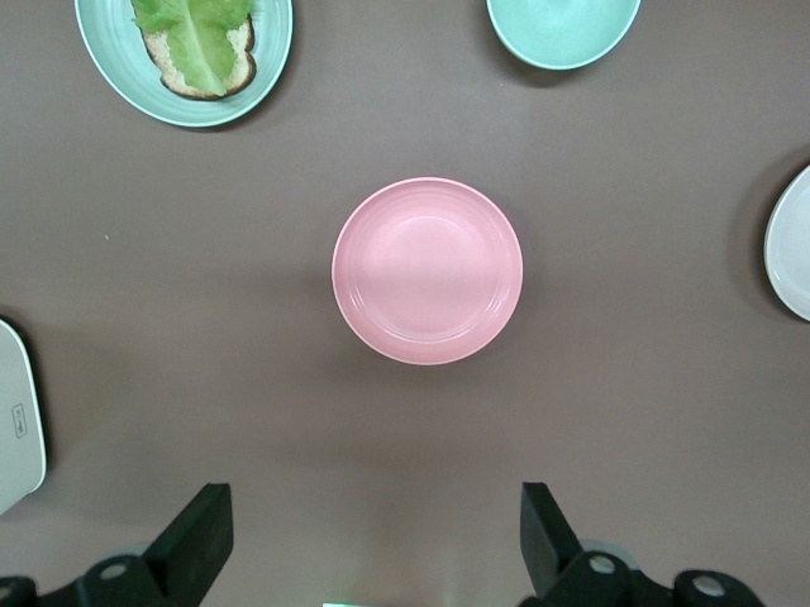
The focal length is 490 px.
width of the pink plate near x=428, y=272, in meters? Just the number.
0.199
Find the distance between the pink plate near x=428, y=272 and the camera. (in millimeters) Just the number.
530
